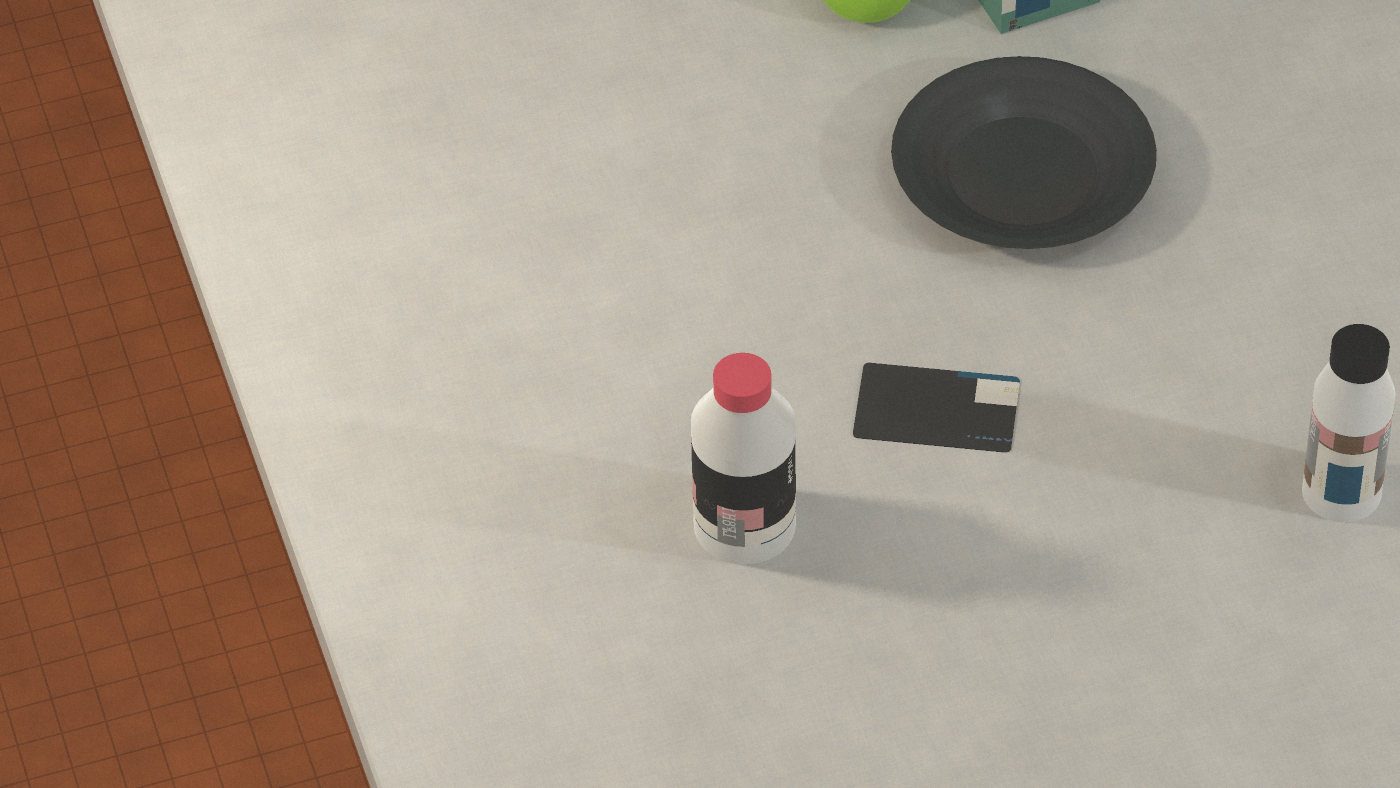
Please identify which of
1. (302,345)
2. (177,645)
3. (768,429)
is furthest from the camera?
(177,645)

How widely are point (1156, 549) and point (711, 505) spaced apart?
239mm

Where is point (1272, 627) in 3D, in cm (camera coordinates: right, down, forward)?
(29.9, 12.2, 254.7)

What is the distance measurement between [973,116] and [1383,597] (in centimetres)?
40.1

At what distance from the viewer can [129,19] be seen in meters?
2.85

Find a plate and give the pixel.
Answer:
[1024,152]

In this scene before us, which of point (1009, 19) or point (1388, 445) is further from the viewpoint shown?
point (1009, 19)

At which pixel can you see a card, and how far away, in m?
[936, 407], 2.649 m

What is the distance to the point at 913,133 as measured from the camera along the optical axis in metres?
2.76

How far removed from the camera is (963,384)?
2659 mm

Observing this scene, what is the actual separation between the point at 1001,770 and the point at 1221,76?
0.51 m

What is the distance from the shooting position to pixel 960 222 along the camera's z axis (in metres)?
2.72

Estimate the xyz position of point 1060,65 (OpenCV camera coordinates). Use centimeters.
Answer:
(20.6, -18.8, 278.9)

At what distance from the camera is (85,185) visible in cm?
392.4

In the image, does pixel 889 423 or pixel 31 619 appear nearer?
pixel 889 423

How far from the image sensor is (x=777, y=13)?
2848 mm

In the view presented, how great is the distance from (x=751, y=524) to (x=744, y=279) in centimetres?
20.5

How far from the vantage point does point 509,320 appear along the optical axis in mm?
2696

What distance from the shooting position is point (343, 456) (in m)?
2.63
